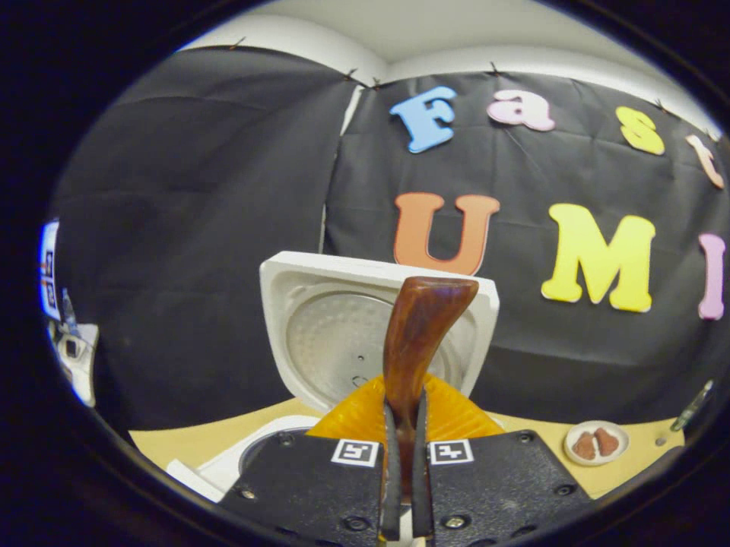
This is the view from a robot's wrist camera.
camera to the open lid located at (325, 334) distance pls Its depth is about 0.222 m.
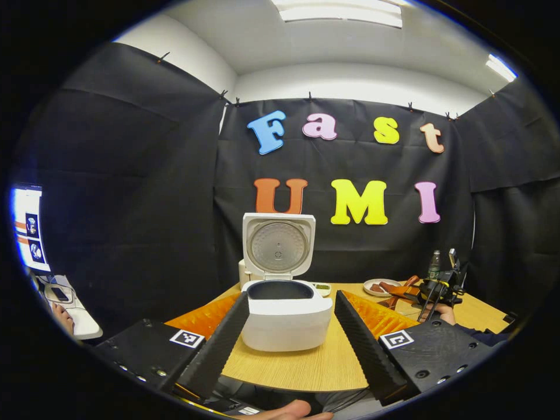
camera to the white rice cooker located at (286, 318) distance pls Its depth is about 0.327 m.
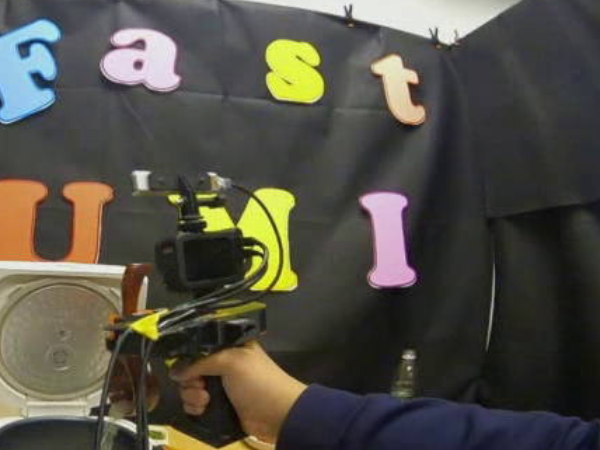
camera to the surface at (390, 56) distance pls Its depth is about 1.463 m.
